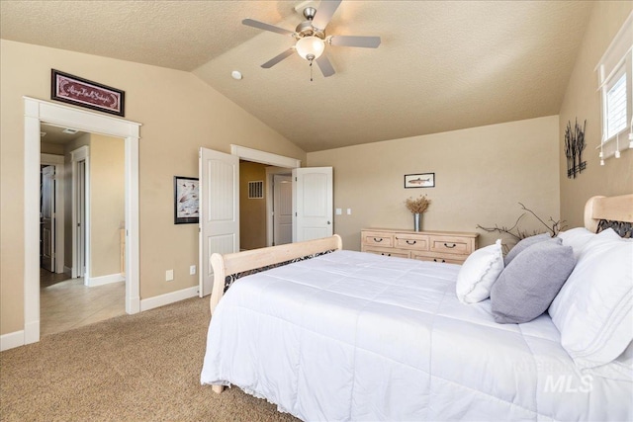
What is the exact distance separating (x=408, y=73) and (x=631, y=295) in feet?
9.15

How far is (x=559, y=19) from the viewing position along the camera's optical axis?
212 centimetres

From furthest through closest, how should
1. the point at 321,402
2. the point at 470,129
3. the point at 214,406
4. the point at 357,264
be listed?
1. the point at 470,129
2. the point at 357,264
3. the point at 214,406
4. the point at 321,402

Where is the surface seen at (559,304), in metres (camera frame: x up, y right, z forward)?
(-0.35, 0.91, 0.99)

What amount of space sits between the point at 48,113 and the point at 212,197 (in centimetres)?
171

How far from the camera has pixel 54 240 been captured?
4.72 metres

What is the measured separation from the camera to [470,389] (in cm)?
94

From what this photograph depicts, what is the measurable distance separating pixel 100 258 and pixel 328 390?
4542 mm

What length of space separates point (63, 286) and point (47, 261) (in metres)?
1.41

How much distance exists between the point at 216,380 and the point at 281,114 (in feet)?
11.6

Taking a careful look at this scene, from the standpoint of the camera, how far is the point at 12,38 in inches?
88.4

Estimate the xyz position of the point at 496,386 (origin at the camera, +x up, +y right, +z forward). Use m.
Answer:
(-0.60, 0.61, 0.90)

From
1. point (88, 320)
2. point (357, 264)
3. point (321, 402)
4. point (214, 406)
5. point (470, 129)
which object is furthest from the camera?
point (470, 129)

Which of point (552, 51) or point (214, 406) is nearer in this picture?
point (214, 406)

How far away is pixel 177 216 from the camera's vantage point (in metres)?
3.40

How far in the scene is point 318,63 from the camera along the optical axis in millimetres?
2303

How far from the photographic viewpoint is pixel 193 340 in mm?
2375

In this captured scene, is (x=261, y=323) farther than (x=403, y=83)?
No

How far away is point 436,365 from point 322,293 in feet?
2.04

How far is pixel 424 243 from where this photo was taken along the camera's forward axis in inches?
152

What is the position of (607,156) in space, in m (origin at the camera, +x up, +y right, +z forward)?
(0.34, 1.84, 1.68)

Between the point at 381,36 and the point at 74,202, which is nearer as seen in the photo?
the point at 381,36

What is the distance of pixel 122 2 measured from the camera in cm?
209
